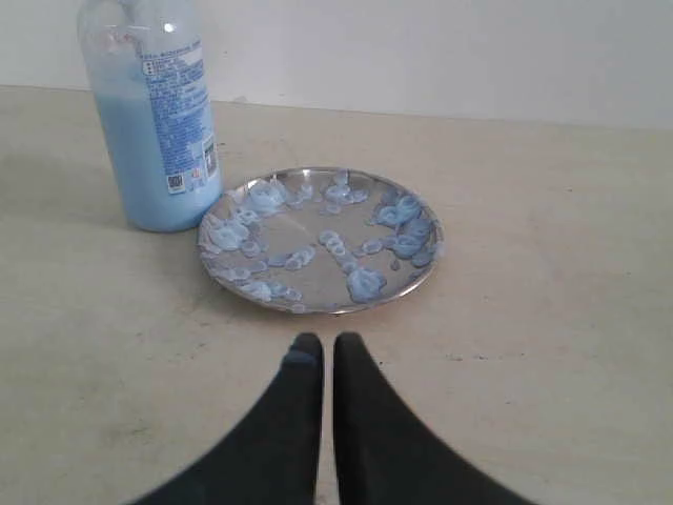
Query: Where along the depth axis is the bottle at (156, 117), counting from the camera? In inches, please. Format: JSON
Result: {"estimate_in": 15.4}
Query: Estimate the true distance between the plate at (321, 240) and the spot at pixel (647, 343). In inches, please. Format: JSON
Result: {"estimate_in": 9.8}
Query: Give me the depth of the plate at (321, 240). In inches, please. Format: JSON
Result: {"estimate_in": 17.5}
